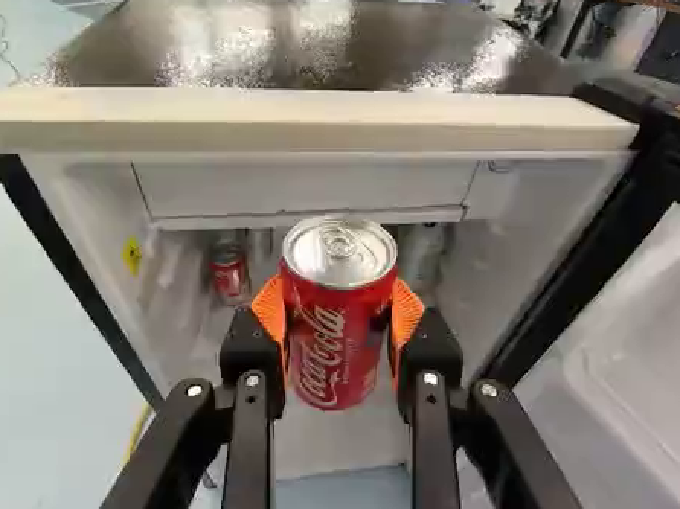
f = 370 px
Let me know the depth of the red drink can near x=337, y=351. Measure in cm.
13.7 cm
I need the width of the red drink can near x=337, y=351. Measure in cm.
3.4 cm
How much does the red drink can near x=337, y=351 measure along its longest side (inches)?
3.2 in
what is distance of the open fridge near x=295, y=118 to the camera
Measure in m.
0.228 m
